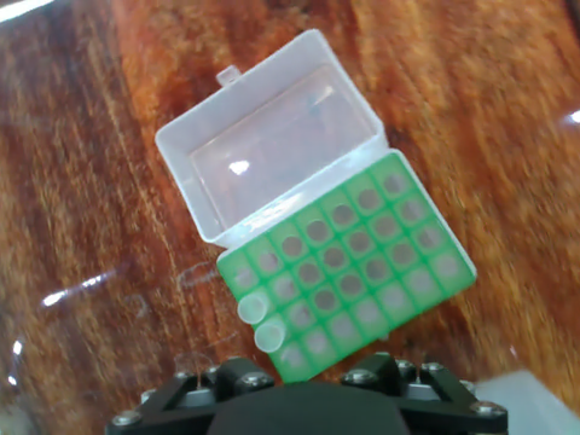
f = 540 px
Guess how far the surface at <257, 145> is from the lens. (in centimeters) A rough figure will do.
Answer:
39
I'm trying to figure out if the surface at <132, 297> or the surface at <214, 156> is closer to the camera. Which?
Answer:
surface at <214, 156>
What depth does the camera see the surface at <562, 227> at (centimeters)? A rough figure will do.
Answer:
41
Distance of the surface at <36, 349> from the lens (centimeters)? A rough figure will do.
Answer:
47
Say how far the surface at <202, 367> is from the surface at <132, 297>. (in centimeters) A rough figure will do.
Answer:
8
